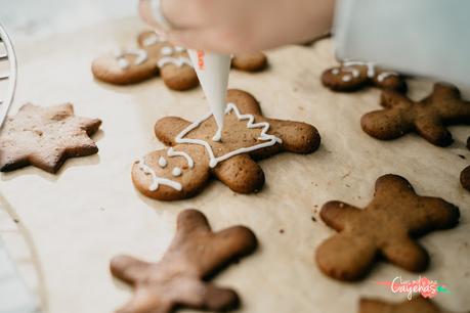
In this picture, how far from the camera is the piping bag at pixel x=213, y=82 in centimetres? Format: JSON

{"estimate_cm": 41.1}

depth from camera for the spot at pixel x=436, y=116
I need it in centimetres. Format: JSON

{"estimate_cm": 46.8}

Report the depth value at the spot at pixel x=66, y=179. I need it in centimetres. Format: JSON

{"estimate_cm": 43.6}

What depth would a depth sensor at the camera report for the spot at pixel x=331, y=195 in centimetres? Format: JSON

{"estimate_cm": 42.5}

Please give distance of the piping bag at pixel x=213, y=82 from the spot at pixel x=331, y=195. I need it in centimetres. Format: JSON

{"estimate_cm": 8.7}

Using depth, how far is the spot at pixel x=436, y=116 from the spot at pixel x=66, y=179 in centimetres? Format: JSON

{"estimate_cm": 21.7}

